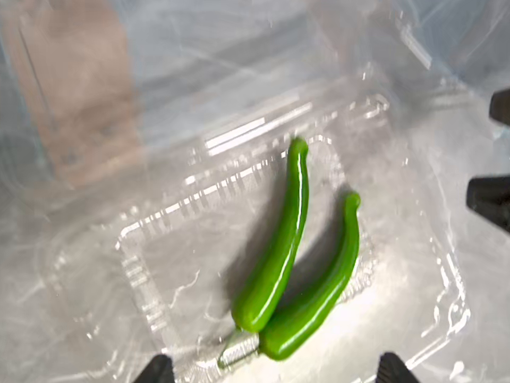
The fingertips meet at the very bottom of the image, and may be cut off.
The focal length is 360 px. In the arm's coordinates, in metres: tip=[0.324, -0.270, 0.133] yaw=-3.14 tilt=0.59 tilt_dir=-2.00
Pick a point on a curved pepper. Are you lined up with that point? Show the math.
Curved pepper: at (255, 304)
Spot straight below the gripper: (225, 278)
Offset right in the image ≈ 0.014 m
Offset up in the image ≈ -0.010 m
Image right, in the arm's axes = (cos(yaw), sin(yaw)) = (cos(-3.14), sin(-3.14)) = (-1.000, -0.002)
Image up, in the arm's axes = (-sin(yaw), cos(yaw)) = (0.002, -1.000)
Move = offset right * image right + offset up * image up = 0.014 * (-1.000, -0.002) + (-0.010) * (0.002, -1.000) = (-0.014, 0.010) m
Target = tip + move = (0.324, -0.270) + (-0.014, 0.010) = (0.310, -0.260) m
Distance to move = sqrt((-0.014)^2 + 0.010^2) = 0.017 m
Lined up (within 0.02 m)? 0.017 < 0.02, so yes
